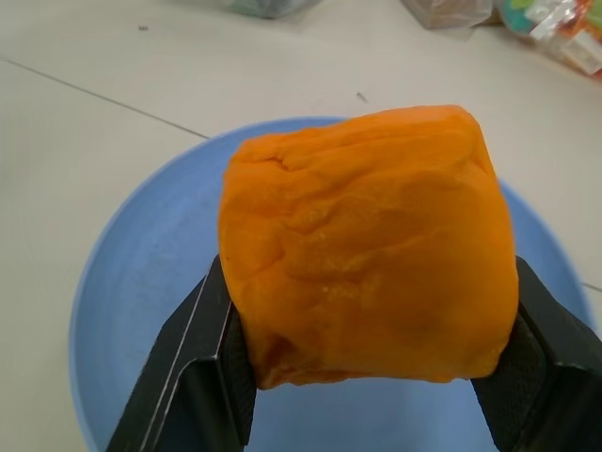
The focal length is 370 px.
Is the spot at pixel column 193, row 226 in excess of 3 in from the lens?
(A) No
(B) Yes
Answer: (B)
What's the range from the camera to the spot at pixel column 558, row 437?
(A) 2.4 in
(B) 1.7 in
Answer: (A)
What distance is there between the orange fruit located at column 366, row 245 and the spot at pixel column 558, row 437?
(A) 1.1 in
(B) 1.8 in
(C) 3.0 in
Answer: (B)
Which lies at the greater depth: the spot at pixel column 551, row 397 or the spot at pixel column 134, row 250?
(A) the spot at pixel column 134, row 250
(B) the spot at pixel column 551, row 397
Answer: (A)
